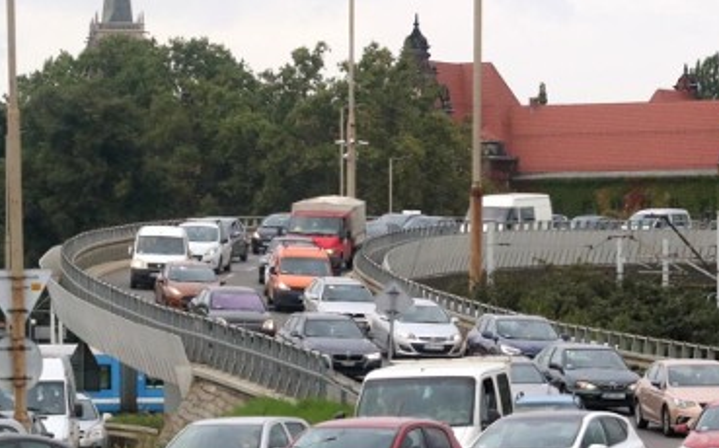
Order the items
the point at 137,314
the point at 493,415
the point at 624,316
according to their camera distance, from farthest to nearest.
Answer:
the point at 624,316 > the point at 137,314 > the point at 493,415

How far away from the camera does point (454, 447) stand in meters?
28.3

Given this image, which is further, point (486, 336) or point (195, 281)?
point (195, 281)

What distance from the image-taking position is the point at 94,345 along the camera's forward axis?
253 ft

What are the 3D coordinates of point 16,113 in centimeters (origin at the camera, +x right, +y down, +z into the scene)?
(-509, -163, 3984)

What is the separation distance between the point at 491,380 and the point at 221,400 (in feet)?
76.9

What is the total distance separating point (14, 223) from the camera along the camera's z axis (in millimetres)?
39217

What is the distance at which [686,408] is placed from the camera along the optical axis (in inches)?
1936

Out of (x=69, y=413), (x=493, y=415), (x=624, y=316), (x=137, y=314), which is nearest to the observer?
(x=493, y=415)

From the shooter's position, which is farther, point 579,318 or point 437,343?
point 579,318

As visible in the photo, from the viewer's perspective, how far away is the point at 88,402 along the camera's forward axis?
55239 millimetres

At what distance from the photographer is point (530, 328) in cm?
6132

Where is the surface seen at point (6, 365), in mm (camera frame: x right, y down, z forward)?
(-4725, 1893, 35967)

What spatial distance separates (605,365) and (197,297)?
57.4ft

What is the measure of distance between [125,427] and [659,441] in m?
29.6

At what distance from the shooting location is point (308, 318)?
58.2 metres

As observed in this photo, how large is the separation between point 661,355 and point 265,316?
13384 mm

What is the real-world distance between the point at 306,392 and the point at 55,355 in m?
6.74

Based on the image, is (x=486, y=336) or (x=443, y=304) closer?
(x=486, y=336)

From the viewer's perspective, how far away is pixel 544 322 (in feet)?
204

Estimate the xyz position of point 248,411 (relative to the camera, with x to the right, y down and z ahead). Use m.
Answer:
(-2.18, 3.68, 52.52)

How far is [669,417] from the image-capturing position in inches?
1954

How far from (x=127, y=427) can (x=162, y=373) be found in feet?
39.6
